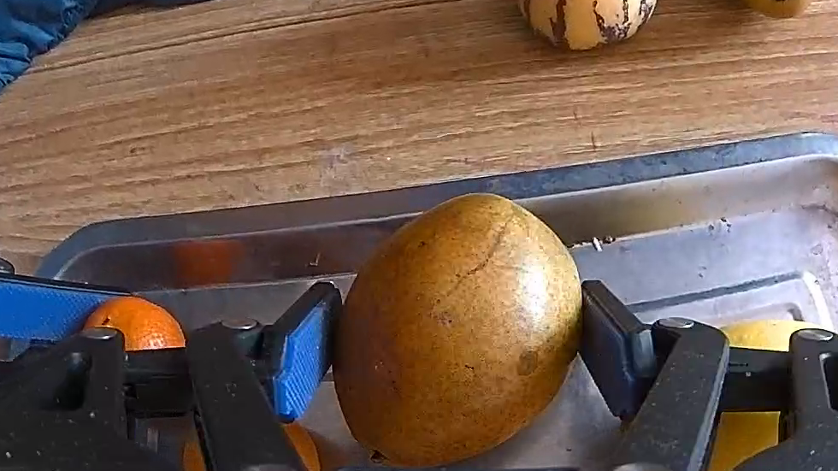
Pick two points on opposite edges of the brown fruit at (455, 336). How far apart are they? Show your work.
True size ≈ 4.6 cm
Opposite edges: (374, 255), (534, 415)
Apparent size = √((534 − 374)² + (415 − 255)²) = 226 px
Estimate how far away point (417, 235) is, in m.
0.128
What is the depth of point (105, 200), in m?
0.217
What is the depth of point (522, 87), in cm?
23.1
